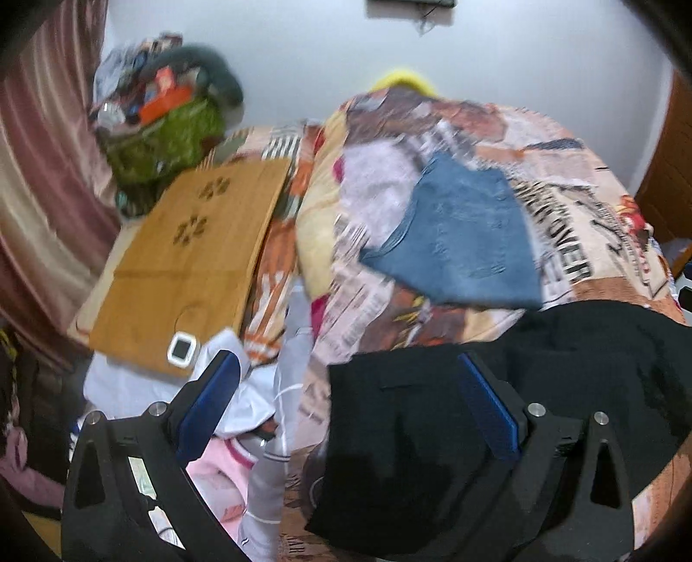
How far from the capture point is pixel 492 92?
1.005 m

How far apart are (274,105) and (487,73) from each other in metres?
1.151

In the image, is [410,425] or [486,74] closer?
[410,425]

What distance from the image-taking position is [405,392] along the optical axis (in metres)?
0.208

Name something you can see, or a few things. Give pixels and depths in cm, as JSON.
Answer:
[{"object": "wooden board", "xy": [190, 260], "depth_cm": 38.6}, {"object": "black pants", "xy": [415, 432], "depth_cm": 18.6}, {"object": "green bag", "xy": [169, 138], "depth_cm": 86.7}]

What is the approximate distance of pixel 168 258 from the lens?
0.391 meters

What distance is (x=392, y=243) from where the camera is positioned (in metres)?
0.355

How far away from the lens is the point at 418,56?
0.925 metres

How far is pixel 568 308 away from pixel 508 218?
0.190 metres

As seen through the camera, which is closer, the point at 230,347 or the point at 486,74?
the point at 230,347

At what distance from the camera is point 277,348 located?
0.353 m

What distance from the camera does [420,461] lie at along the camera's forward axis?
16.9 centimetres

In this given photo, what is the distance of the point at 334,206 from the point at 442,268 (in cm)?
18.8

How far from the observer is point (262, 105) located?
1.168 meters

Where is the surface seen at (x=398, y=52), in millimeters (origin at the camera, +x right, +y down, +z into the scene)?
(244, -1092, 918)

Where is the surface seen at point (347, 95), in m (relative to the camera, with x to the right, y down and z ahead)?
(0.002, -0.940, 1.136)

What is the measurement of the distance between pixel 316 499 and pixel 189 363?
0.689 feet

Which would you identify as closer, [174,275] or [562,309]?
[562,309]
